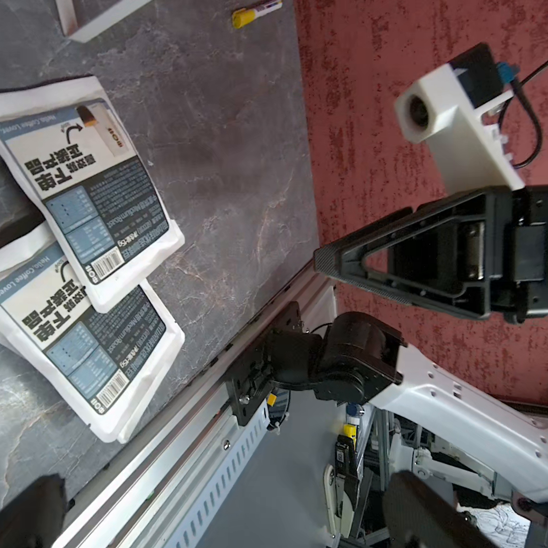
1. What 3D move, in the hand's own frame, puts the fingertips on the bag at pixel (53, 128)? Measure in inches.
The bag at pixel (53, 128) is 3.9 in to the left, 3.2 in up and 6.1 in forward.
